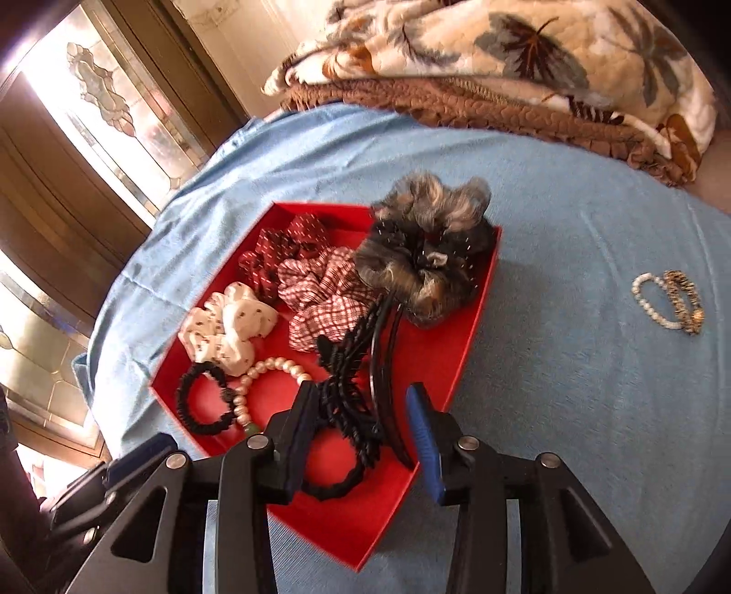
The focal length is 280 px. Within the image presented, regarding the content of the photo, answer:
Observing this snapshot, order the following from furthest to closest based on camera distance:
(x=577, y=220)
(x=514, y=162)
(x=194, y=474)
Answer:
1. (x=514, y=162)
2. (x=577, y=220)
3. (x=194, y=474)

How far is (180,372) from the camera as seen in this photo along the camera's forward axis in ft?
0.76

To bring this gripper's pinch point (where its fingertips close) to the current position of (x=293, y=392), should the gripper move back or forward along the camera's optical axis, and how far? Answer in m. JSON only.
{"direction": "forward", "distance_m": 0.067}

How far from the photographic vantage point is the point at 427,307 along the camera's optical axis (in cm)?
17.5

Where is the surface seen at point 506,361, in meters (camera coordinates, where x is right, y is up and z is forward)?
(0.097, -0.031, 0.166)

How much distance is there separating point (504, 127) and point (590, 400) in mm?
363

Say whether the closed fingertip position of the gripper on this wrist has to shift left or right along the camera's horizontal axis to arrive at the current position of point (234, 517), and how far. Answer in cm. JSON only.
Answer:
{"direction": "left", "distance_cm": 3.0}

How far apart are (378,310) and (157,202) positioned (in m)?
1.03

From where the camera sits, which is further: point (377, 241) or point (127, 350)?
point (127, 350)

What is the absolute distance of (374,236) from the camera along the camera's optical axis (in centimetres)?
18.9

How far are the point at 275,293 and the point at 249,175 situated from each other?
0.33 meters

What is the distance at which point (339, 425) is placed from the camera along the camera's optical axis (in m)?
0.14

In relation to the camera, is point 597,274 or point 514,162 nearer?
point 597,274

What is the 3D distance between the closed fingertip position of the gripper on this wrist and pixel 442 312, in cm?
7.9

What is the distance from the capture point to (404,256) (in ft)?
0.60

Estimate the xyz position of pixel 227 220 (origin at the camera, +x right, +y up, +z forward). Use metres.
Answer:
(-0.193, 0.137, 0.358)

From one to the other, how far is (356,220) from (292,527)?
0.24 meters

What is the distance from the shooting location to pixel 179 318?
0.29 metres

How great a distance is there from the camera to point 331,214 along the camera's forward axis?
10.04 inches

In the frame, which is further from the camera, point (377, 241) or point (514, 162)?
point (514, 162)

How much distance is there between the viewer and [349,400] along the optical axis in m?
0.15

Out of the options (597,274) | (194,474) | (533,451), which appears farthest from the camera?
(597,274)

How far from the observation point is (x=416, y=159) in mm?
301

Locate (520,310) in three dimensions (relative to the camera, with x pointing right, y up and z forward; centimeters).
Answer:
(11.5, 0.3, 17.9)

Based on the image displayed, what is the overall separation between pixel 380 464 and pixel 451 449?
3.81 inches

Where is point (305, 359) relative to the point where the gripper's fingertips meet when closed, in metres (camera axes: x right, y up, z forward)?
(-0.042, 0.003, 0.077)

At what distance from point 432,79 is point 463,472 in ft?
1.52
